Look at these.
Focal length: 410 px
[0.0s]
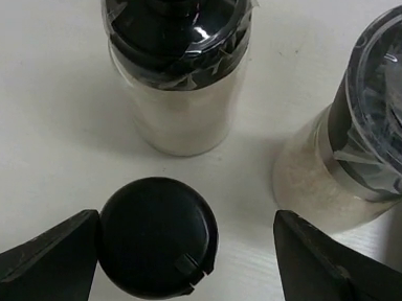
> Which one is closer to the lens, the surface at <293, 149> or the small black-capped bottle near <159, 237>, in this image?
the small black-capped bottle near <159, 237>
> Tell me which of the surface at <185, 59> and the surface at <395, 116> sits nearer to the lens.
the surface at <395, 116>
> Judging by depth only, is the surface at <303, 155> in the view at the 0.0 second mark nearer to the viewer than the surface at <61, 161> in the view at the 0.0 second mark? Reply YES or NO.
YES
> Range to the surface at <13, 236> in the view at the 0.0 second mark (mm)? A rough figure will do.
236 mm
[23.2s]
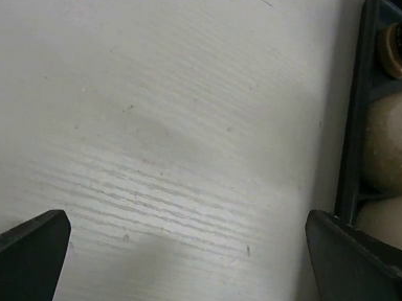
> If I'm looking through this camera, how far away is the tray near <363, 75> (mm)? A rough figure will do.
255 mm
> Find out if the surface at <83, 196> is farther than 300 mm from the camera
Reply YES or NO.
NO
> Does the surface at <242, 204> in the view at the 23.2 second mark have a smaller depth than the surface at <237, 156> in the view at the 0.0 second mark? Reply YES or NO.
YES
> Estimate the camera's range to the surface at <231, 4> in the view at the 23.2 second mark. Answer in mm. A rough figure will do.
239 mm
